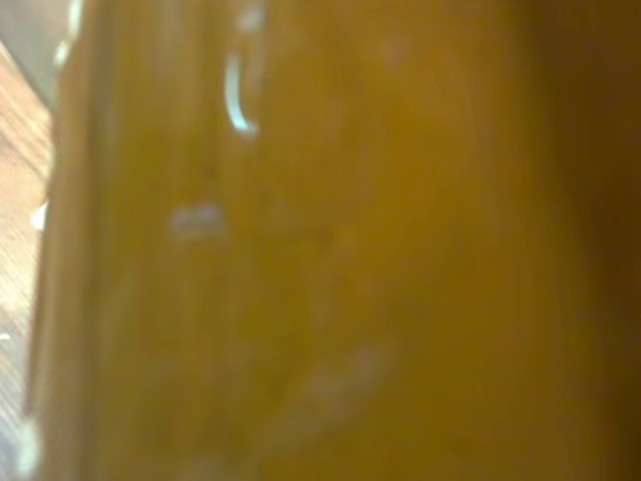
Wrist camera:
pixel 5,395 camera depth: 28.2 cm
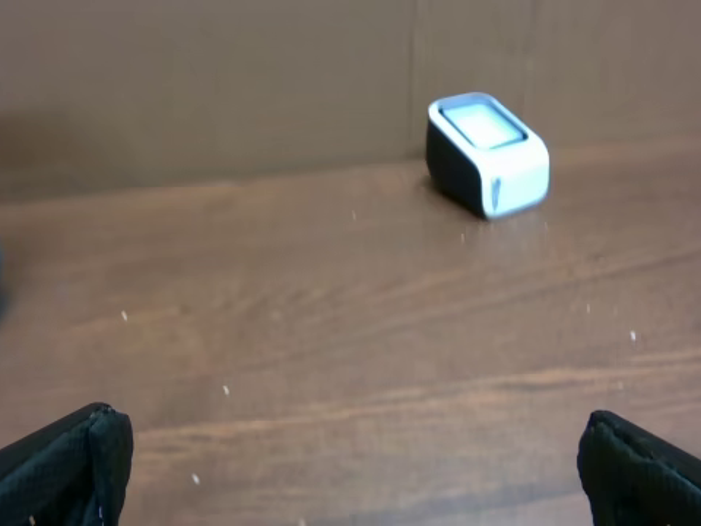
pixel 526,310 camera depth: 35.8 cm
